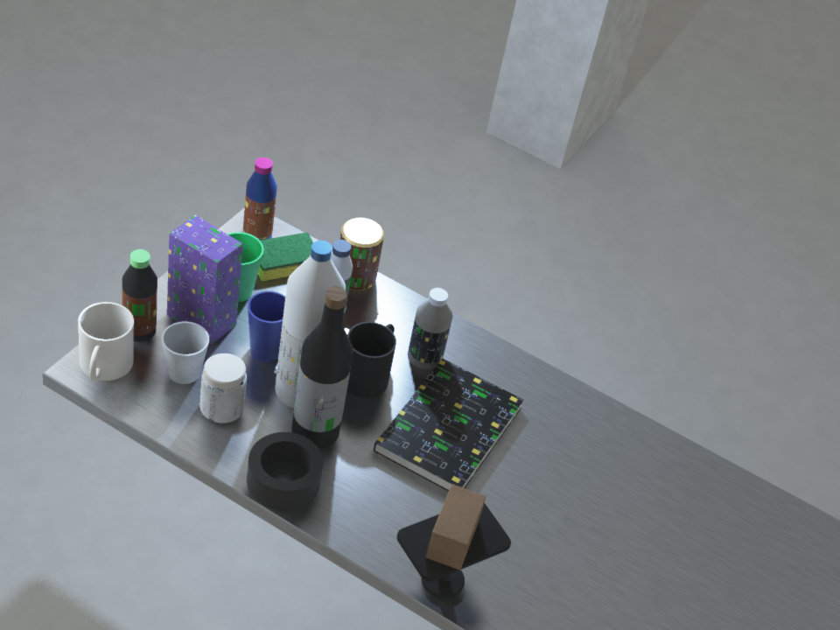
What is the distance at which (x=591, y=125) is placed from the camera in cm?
432.7

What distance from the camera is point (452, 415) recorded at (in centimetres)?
221.5

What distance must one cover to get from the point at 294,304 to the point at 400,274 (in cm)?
175.7

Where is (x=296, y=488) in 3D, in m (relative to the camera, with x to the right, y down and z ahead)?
(-0.182, 0.255, 2.030)

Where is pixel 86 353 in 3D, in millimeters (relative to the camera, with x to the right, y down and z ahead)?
(-519, 59, 2151)

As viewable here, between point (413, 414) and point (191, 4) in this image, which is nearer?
point (413, 414)

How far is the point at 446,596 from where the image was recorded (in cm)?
198.6

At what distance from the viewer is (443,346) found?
7.492 ft

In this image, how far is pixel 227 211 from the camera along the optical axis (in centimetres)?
387.9

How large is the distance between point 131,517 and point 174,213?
1.040 m

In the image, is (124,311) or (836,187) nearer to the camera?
(124,311)

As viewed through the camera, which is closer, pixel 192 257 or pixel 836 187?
pixel 192 257

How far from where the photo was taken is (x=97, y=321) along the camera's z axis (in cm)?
219.8

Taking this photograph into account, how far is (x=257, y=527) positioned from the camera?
313.6 cm

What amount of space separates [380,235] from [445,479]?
46.7 cm

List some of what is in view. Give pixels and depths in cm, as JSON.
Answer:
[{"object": "cup", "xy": [185, 351], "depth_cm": 222.4}, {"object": "book", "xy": [449, 426], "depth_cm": 219.7}]

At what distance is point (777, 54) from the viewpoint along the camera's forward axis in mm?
4909

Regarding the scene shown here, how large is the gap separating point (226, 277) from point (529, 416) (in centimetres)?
54.2
